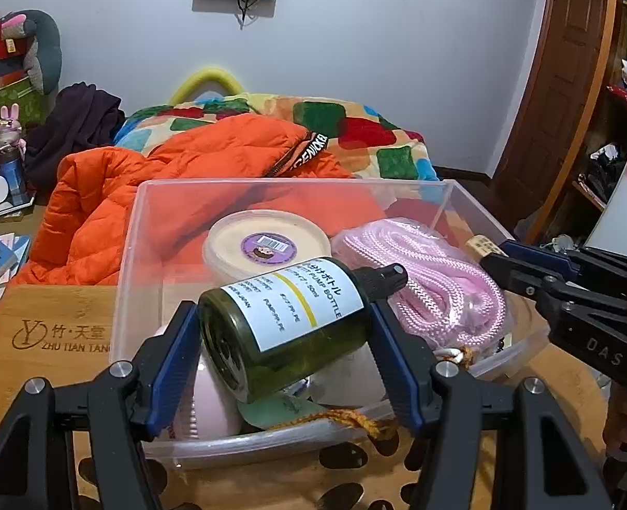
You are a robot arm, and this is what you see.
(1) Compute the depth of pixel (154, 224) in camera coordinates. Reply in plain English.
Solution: Along the camera's viewing axis, pixel (154, 224) is 19.4 cm out.
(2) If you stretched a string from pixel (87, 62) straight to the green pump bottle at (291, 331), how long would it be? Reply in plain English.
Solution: The 3D distance between pixel (87, 62) and the green pump bottle at (291, 331) comes to 183.5 cm.
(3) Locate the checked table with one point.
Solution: No checked table in view, so I can't say.
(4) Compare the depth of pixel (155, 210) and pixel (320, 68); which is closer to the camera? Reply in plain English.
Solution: In this photo, of pixel (155, 210) and pixel (320, 68), the one closer to the camera is pixel (155, 210).
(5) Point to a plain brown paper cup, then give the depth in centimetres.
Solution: The camera can't see the plain brown paper cup from here.
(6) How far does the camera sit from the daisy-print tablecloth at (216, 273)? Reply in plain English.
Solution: This photo doesn't show any daisy-print tablecloth.
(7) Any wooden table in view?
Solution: Yes.
